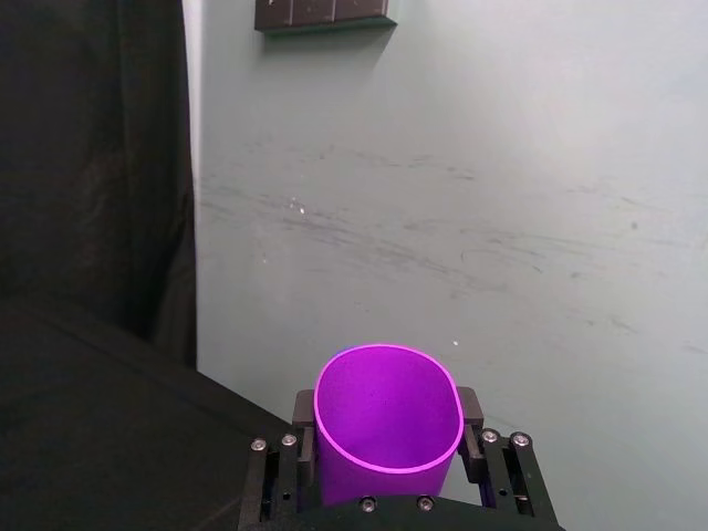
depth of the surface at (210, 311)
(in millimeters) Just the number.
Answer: 984
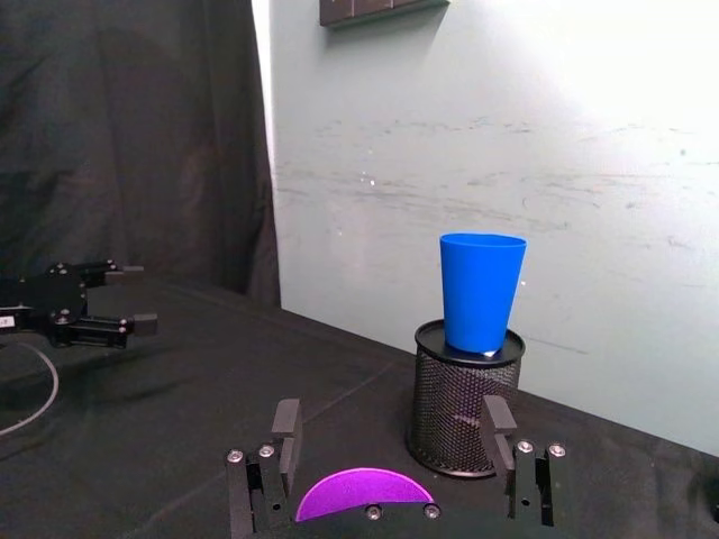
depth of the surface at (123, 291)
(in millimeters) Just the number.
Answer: 756
